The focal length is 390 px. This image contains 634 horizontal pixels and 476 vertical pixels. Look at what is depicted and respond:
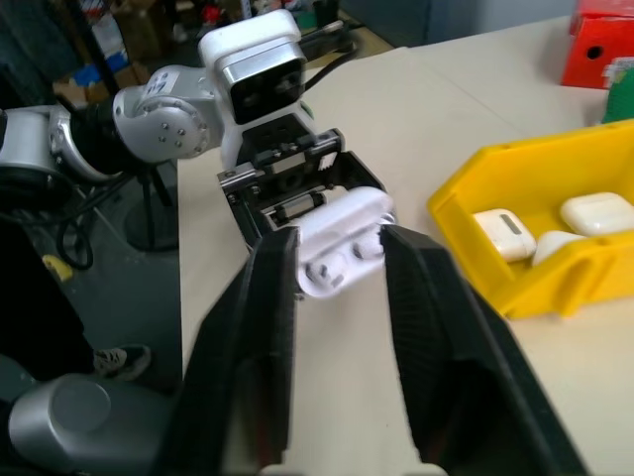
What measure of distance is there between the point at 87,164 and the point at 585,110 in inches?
22.70

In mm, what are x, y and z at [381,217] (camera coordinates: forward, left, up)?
(196, -35, 10)

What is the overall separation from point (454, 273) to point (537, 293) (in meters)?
0.218

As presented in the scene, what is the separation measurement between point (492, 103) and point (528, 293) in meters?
0.392

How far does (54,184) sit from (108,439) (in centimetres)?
23.1

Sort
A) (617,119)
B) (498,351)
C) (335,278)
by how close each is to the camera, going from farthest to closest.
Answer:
1. (617,119)
2. (335,278)
3. (498,351)

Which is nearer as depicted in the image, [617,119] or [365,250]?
[365,250]

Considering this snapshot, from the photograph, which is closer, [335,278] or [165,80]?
[335,278]

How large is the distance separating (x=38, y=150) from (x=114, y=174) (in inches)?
2.18

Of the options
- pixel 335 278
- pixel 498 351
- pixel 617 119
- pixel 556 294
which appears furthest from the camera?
pixel 617 119

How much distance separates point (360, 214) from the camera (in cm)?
19.0

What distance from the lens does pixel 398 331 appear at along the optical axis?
0.270 feet

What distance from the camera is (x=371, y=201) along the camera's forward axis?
19.1 centimetres

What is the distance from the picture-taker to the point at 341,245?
191mm

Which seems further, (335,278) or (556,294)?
(556,294)

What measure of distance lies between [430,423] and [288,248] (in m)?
0.043

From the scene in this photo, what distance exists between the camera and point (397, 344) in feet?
0.272

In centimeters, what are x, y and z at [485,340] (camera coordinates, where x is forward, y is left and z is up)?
(6.1, -2.7, -1.6)

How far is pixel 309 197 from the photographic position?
9.56 inches

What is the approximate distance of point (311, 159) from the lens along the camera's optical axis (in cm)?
23.1

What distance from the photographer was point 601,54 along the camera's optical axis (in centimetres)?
50.8

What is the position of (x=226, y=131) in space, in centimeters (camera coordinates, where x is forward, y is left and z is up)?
(25.3, 5.5, 6.8)

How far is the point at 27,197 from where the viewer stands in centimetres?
30.0
